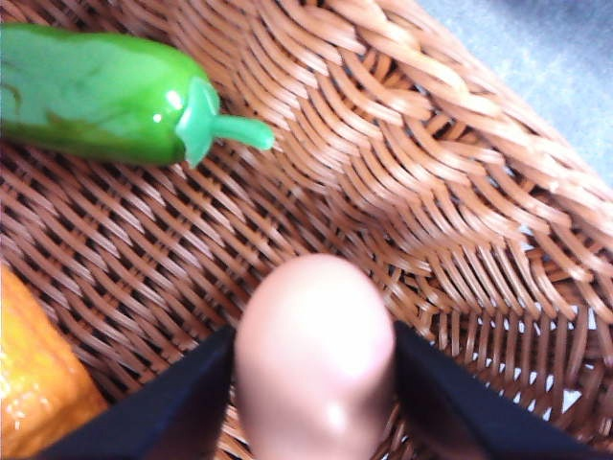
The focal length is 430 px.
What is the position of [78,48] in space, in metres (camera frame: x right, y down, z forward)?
(-0.057, -0.043, 0.104)

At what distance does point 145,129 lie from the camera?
10.4 cm

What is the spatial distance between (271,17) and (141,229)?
75mm

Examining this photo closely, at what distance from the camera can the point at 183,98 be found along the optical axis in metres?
0.105

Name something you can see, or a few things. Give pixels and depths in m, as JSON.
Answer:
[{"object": "orange vegetable", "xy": [34, 383], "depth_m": 0.099}]

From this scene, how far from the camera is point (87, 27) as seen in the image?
133 millimetres

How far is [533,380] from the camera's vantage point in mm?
125

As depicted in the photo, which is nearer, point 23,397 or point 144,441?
point 144,441

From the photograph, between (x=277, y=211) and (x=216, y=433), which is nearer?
(x=216, y=433)

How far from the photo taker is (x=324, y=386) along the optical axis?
0.312ft

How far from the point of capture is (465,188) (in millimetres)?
110

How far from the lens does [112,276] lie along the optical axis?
5.40 inches

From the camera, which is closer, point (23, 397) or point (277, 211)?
point (23, 397)

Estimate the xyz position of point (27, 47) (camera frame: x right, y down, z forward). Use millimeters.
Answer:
(-70, -44, 105)

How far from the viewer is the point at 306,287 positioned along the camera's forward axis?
10.6 centimetres

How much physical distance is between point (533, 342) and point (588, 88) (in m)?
0.100

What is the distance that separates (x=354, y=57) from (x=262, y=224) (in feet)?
0.203

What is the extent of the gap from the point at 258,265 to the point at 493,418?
0.277ft
